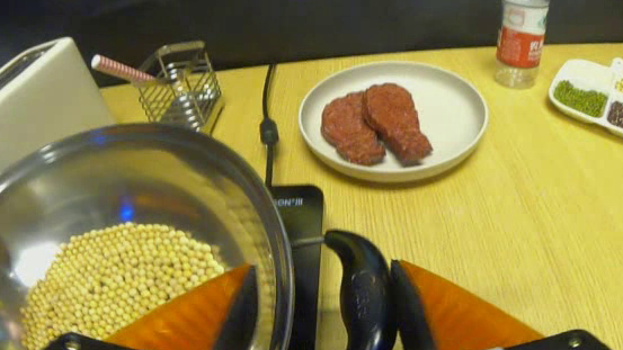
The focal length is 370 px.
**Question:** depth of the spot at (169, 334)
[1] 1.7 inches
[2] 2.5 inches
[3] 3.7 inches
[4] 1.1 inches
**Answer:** 3

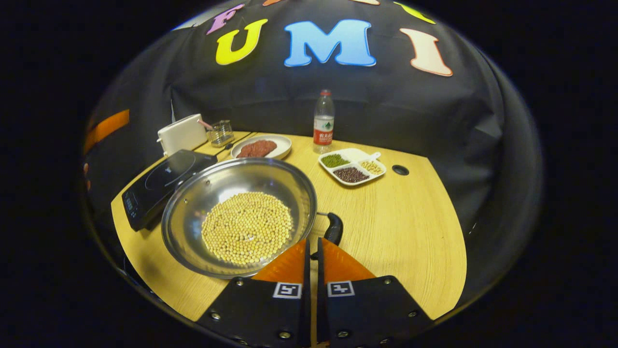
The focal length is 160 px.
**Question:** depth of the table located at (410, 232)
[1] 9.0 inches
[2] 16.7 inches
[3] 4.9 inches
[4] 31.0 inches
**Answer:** 1

